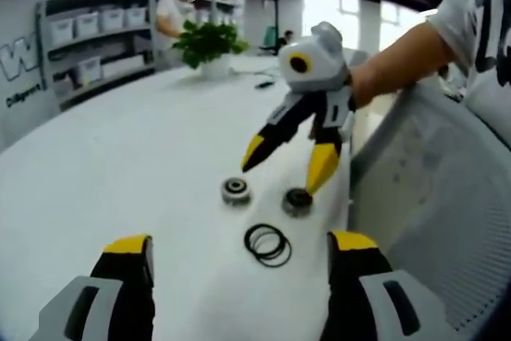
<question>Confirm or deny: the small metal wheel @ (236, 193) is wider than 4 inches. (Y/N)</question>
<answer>N.</answer>
